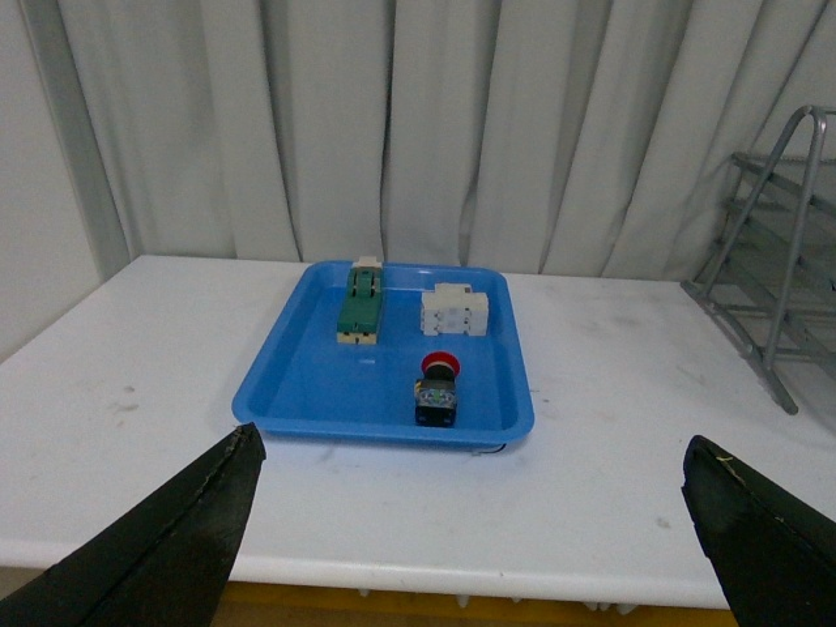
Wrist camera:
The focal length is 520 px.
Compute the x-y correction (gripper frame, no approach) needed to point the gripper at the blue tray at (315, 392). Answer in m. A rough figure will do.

Left 0.11 metres and down 0.25 metres

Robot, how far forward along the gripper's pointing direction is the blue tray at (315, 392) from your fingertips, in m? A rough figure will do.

0.34 metres

